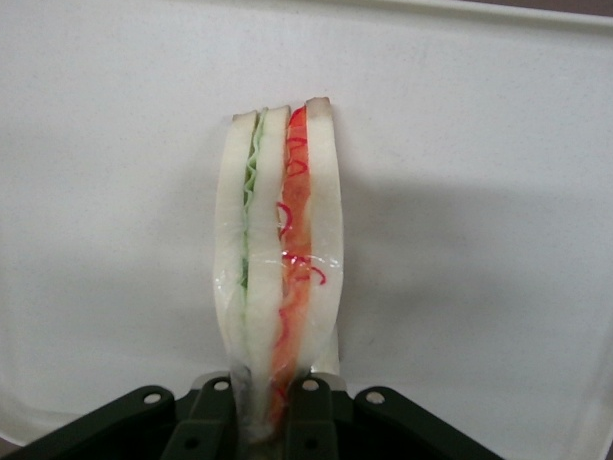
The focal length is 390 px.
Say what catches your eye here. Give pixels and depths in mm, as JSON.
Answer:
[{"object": "sandwich", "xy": [279, 237], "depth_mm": 138}, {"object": "tray", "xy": [484, 136], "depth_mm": 187}]

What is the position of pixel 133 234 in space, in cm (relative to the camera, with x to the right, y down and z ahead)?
(-9.3, 0.2, 20.8)

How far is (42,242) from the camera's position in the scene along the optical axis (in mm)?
210

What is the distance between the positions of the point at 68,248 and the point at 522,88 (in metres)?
0.25

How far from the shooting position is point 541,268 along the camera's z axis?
0.674 feet

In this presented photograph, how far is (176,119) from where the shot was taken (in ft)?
0.62

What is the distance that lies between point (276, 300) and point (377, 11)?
13.6 centimetres

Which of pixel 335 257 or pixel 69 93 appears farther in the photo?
pixel 69 93

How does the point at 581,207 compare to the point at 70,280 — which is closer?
the point at 581,207

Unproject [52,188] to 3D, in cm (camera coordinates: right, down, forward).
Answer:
(-13.3, -2.2, 20.2)

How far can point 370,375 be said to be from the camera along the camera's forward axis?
228 millimetres

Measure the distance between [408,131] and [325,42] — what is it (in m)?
0.06

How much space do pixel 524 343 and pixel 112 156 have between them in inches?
9.66

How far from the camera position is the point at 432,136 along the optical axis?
18.8cm

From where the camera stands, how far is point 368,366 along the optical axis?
0.743 ft

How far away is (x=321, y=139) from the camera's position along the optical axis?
0.536ft

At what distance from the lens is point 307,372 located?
0.13 metres
